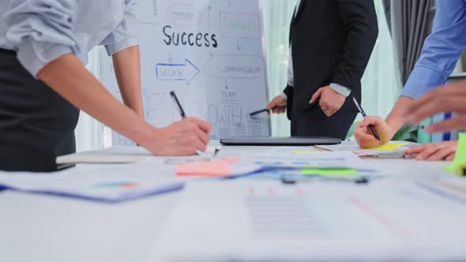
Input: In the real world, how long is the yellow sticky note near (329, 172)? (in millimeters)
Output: 74 mm
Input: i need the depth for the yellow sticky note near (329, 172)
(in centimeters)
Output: 85.4 cm
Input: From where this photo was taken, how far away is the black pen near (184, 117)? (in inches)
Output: 46.4 in
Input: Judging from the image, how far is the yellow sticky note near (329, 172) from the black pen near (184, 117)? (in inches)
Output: 15.7 in
